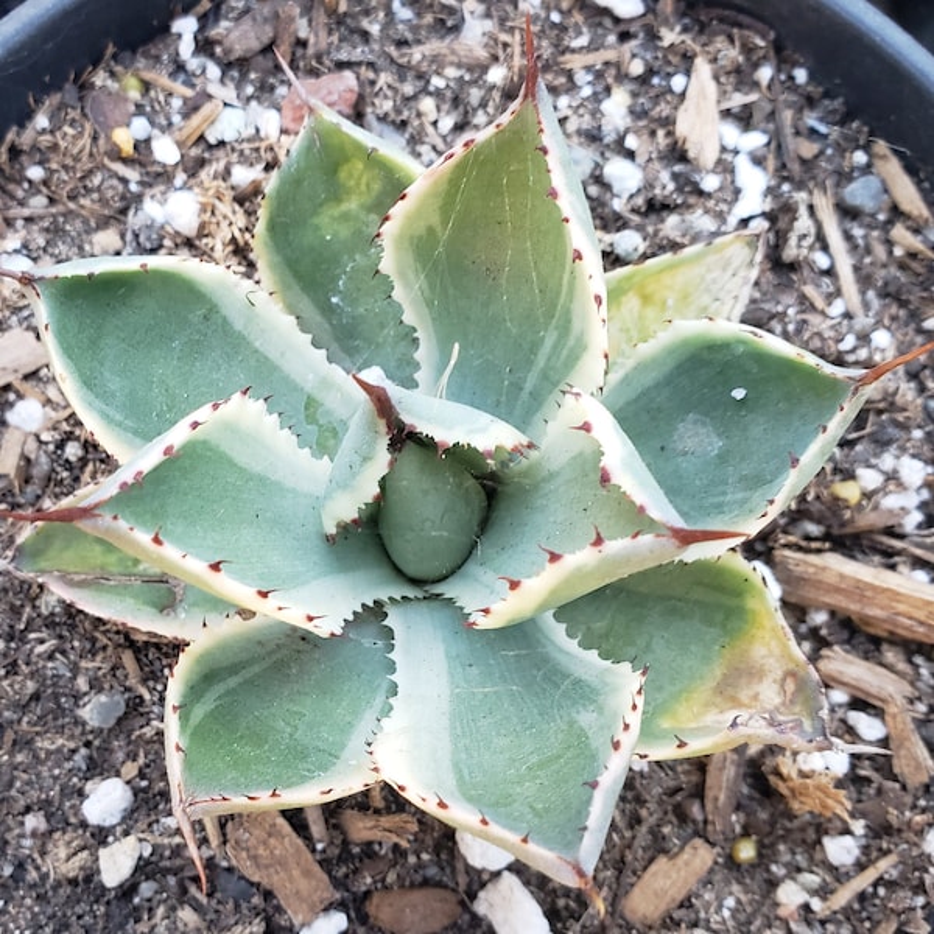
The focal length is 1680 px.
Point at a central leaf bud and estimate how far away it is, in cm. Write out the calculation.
Location: (430, 512)
Edge pixels: (430, 445), (430, 581)
Size in pixels = 581 - 445 = 136 px
Actual size ≈ 2.0 cm
Distance = focal length × actual size / size in pixels = 1680 × 2.0 / 136 = 24.7 cm
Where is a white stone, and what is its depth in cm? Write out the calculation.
Location: (749, 189)
Edge pixels: (747, 156), (747, 218)
Size in pixels = 218 - 156 = 62 px
Actual size ≈ 1.2 cm
Distance = focal length × actual size / size in pixels = 1680 × 1.2 / 62 = 32.5 cm
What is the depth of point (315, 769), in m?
0.234
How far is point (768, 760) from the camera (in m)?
0.289
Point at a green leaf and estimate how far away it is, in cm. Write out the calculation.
Location: (502, 271)
Edge pixels: (511, 424), (533, 78)
Size in pixels = √((533 - 511)² + (424 - 78)²) = 347 px
Actual size ≈ 5.1 cm
Distance = focal length × actual size / size in pixels = 1680 × 5.1 / 347 = 24.7 cm
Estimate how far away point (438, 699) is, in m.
0.235
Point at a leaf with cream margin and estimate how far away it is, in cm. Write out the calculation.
Location: (240, 520)
Edge pixels: (122, 467), (411, 595)
Size in pixels = √((411 - 122)² + (595 - 467)²) = 316 px
Actual size ≈ 4.4 cm
Distance = focal length × actual size / size in pixels = 1680 × 4.4 / 316 = 23.4 cm
